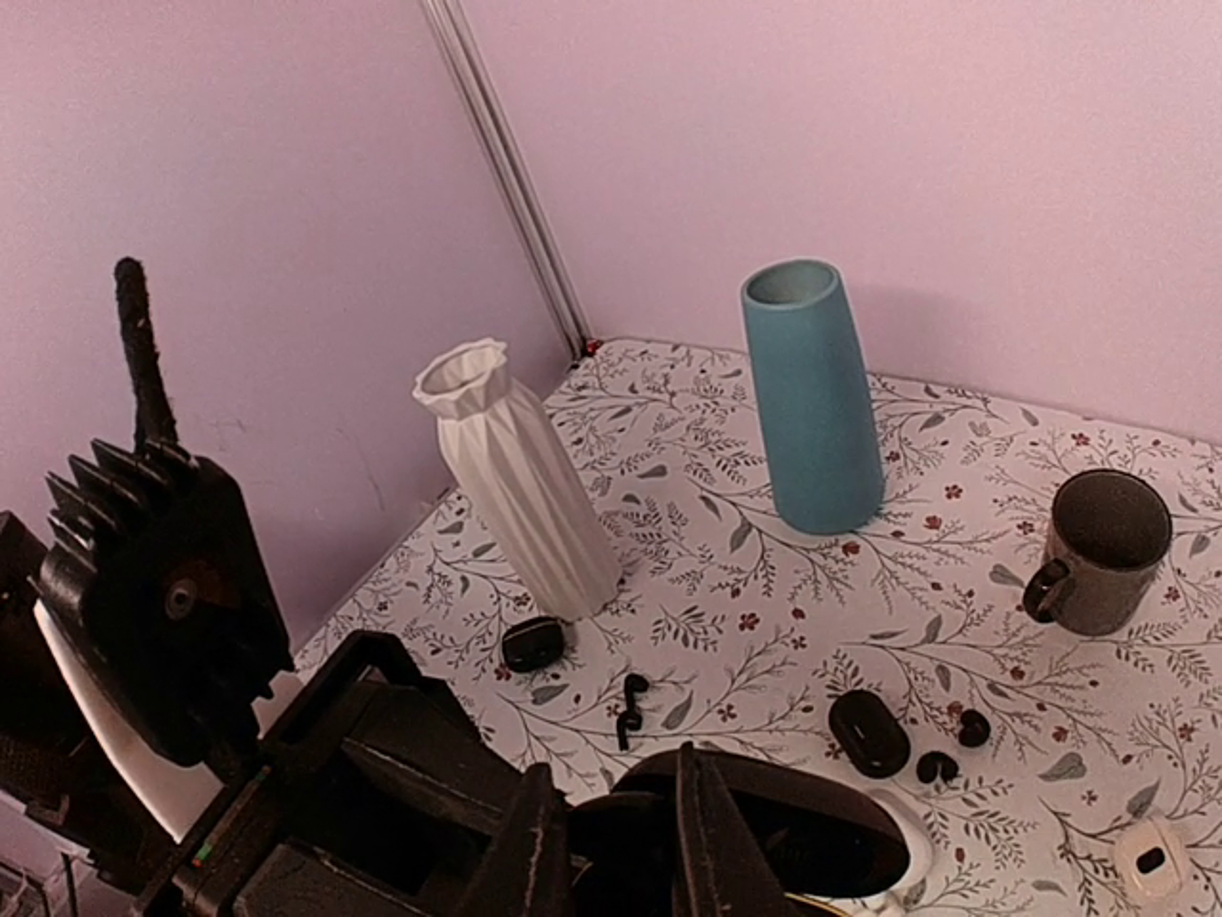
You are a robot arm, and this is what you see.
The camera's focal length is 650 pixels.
**Which way would a fan aimed from the white ribbed vase at (503, 449) at the teal vase at (808, 367) push the air, right or left as seen by the camera? Return JSON.**
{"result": "right"}

**A point one quarter of the way from the black mug at (1110, 530) toward the teal vase at (808, 367) lies on which side of the black mug at (1110, 530), right or left? Return JSON.**
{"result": "left"}

**Scanning the photo from its left edge to its right, does the centre come after or before the black mug at (1110, 530)? Return JSON.**
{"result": "before"}

